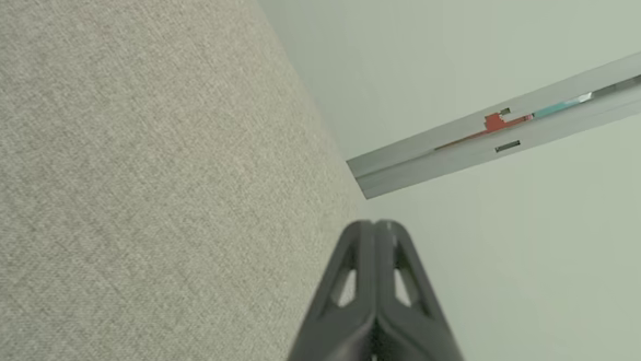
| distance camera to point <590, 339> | 88.8 centimeters |
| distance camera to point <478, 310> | 90.4 centimeters |
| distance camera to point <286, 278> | 30.0 centimeters |
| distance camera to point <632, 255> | 79.5 centimeters |
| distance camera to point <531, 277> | 84.9 centimeters |
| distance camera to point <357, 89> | 75.9 centimeters |
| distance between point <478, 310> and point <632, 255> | 26.2 centimeters |
